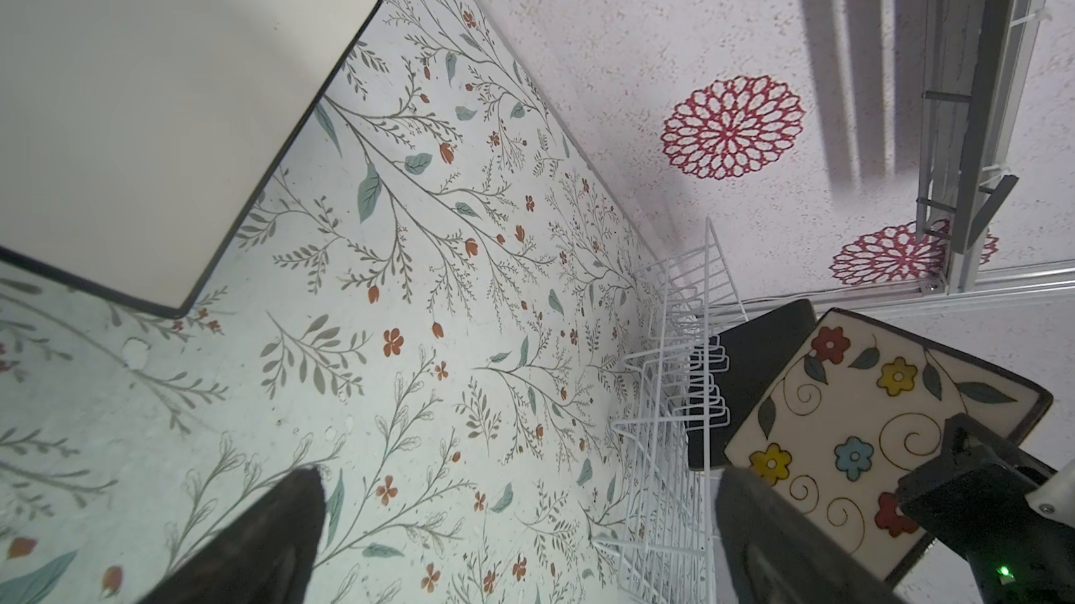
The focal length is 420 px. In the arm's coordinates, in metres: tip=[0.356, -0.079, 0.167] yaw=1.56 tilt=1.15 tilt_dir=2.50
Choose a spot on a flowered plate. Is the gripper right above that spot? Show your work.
Flowered plate: at (871, 431)
Where the gripper would land: (214, 461)
Error right in the image ≈ 0.438 m
Error up in the image ≈ 0.006 m
Image right, in the arm's axes = (cos(yaw), sin(yaw)) = (cos(1.56), sin(1.56)) = (0.011, 1.000)
Image up, in the arm's axes = (-sin(yaw), cos(yaw)) = (-1.000, 0.011)
Move = error right * image right + error up * image up = 0.438 * (0.011, 1.000) + 0.006 * (-1.000, 0.011) = (-0.001, 0.438) m
Goal = tip + move = (0.356, -0.079) + (-0.001, 0.438) = (0.355, 0.359) m
Distance to move = sqrt((-0.001)^2 + 0.438^2) = 0.438 m
Lined up (within 0.02 m)? 0.438 >= 0.02, so no
